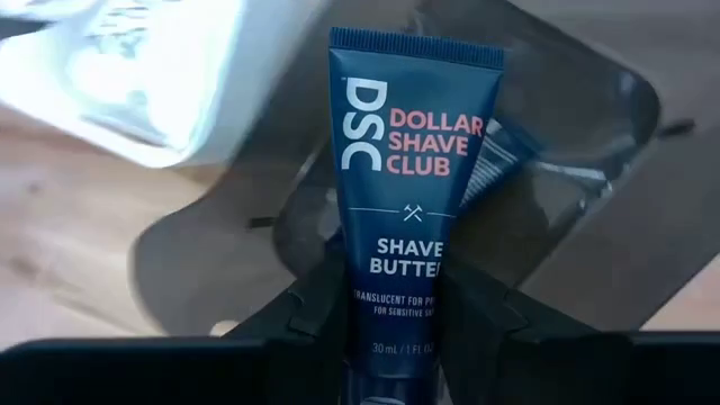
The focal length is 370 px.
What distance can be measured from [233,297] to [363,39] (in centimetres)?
20.1

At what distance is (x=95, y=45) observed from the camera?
16.9 centimetres

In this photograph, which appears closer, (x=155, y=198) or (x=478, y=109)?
(x=478, y=109)

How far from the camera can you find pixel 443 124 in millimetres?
79

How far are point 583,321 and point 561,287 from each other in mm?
17

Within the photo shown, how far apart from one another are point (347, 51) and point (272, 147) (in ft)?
0.501

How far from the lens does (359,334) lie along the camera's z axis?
85mm

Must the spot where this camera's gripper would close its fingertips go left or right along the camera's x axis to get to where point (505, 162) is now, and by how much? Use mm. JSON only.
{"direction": "right", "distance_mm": 55}

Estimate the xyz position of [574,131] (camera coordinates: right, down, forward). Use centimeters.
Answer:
(9.8, -3.1, 16.5)

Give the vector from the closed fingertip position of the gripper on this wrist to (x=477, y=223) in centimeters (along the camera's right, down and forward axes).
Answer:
(4.9, -0.7, 7.3)

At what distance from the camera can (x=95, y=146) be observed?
27.8 centimetres

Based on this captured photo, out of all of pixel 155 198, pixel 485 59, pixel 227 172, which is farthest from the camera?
pixel 155 198

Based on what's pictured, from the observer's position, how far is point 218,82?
13.8 cm

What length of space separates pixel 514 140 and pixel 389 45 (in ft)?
0.349

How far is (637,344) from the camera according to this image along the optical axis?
3.5 cm

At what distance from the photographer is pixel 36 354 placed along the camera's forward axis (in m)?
0.035

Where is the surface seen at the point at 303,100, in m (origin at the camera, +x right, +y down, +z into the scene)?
(-0.032, -0.058, 0.216)

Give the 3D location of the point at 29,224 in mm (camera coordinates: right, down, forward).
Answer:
(-278, 20, 308)

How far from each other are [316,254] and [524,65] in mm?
145

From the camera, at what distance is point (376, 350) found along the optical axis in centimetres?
8.4

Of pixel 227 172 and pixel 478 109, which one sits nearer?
pixel 478 109

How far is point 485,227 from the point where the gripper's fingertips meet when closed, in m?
0.089

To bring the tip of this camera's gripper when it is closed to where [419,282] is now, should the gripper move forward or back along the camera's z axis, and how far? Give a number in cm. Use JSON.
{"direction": "back", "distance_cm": 2.6}

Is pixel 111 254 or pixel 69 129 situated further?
pixel 111 254

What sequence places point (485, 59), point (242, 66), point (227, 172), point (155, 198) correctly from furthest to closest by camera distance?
point (155, 198) → point (227, 172) → point (242, 66) → point (485, 59)

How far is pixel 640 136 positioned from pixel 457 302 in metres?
0.137

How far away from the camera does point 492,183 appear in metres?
0.165
